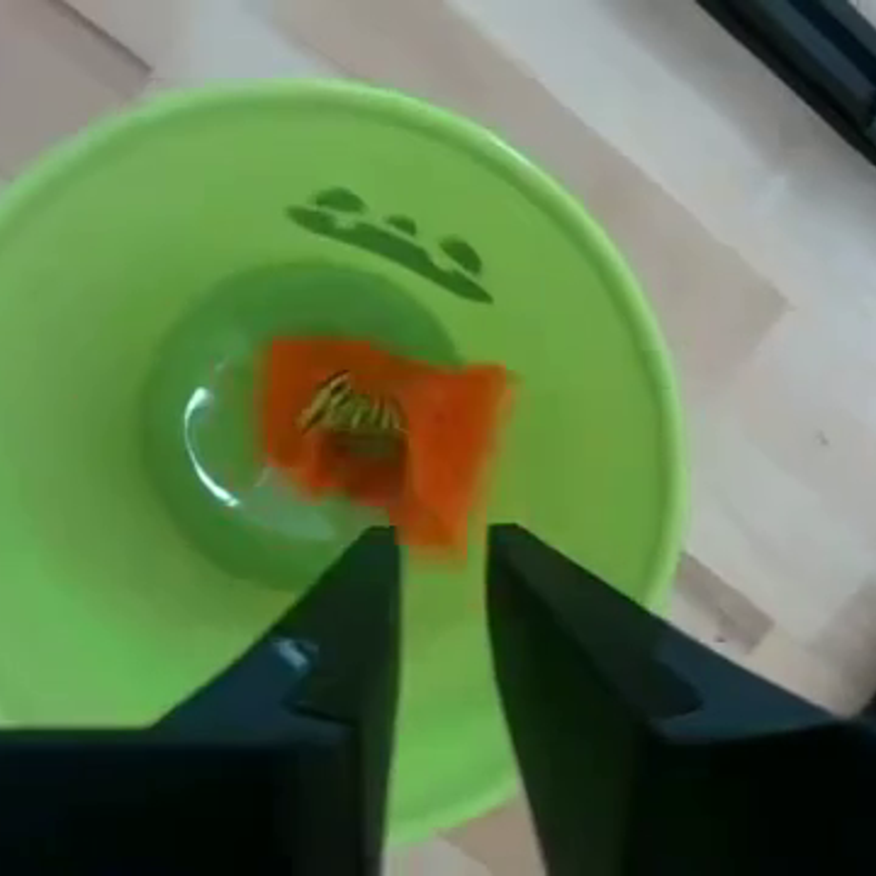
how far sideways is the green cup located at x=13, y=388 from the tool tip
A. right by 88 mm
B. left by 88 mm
B. left by 88 mm
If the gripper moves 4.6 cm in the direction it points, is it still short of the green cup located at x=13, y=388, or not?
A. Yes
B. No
A. Yes
